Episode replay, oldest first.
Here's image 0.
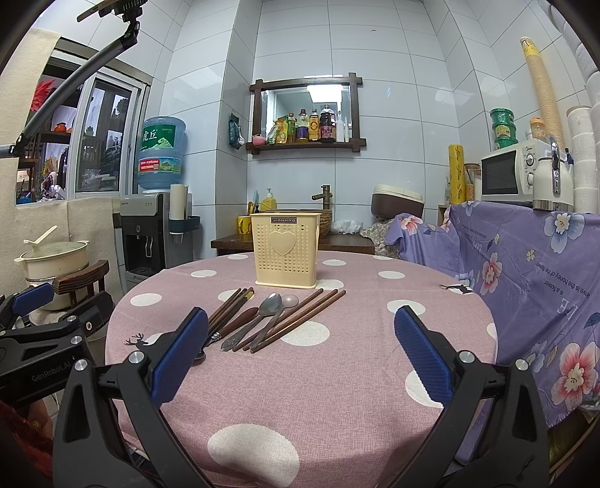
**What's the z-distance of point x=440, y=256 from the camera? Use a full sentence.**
Along the camera's viewing axis, point x=440, y=256 is 88 cm out.

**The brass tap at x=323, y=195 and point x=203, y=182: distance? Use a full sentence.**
Measured point to point, the brass tap at x=323, y=195 and point x=203, y=182 are 69 cm apart.

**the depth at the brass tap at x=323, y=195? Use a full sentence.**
From the lens, the brass tap at x=323, y=195 is about 133 cm away.

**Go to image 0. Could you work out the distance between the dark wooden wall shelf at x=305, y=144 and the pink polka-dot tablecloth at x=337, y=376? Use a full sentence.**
The Euclidean distance from the dark wooden wall shelf at x=305, y=144 to the pink polka-dot tablecloth at x=337, y=376 measures 134 cm.

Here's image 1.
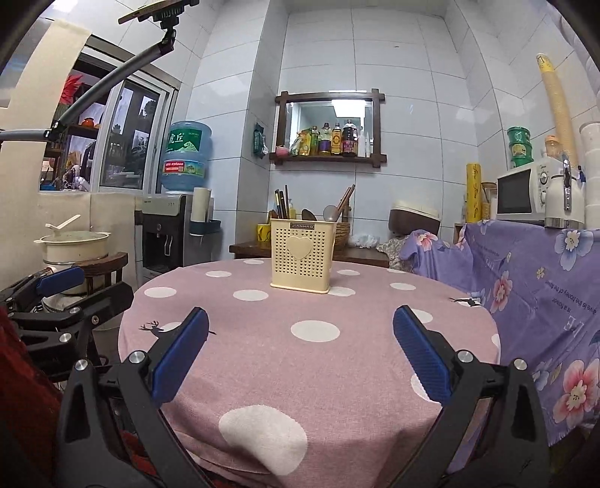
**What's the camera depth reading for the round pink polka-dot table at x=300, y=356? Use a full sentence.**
The depth of the round pink polka-dot table at x=300, y=356 is 25 cm.

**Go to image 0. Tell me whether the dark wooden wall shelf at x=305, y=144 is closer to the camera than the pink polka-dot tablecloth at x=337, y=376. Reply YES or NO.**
NO

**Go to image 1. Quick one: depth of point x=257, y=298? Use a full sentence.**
The camera is separated from point x=257, y=298 by 44 cm.

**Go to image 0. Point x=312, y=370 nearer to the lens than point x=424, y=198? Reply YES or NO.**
YES

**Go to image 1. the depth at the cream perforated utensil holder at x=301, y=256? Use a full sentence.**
Measured from the camera, the cream perforated utensil holder at x=301, y=256 is 50 cm away.

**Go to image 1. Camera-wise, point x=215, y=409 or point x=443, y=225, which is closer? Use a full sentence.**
Measured from the camera, the closer of point x=215, y=409 and point x=443, y=225 is point x=215, y=409.

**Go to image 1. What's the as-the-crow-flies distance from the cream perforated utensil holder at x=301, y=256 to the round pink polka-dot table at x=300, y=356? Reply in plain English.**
Straight-line distance, the cream perforated utensil holder at x=301, y=256 to the round pink polka-dot table at x=300, y=356: 27 cm.

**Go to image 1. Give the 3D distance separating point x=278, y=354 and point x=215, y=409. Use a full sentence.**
Taking depth into account, point x=278, y=354 and point x=215, y=409 are 11 cm apart.

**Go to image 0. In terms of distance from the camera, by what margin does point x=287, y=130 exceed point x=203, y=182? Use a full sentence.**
Taking point x=203, y=182 as the reference, point x=287, y=130 is farther away by 18 cm.

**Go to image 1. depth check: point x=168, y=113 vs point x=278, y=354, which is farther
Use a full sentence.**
As for point x=168, y=113 and point x=278, y=354, the farther away is point x=168, y=113.

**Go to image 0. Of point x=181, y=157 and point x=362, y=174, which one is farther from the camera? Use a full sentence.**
Between point x=362, y=174 and point x=181, y=157, the object deeper in the scene is point x=362, y=174.

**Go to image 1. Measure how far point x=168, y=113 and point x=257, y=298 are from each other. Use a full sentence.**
Measured point to point, point x=168, y=113 and point x=257, y=298 are 138 cm apart.

